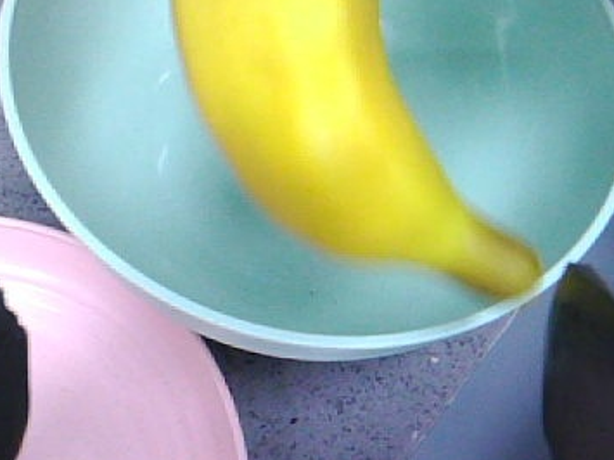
Find a banana. Give the pixel, then the depth in cm. Answer in JSON.
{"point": [294, 52], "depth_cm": 14.9}
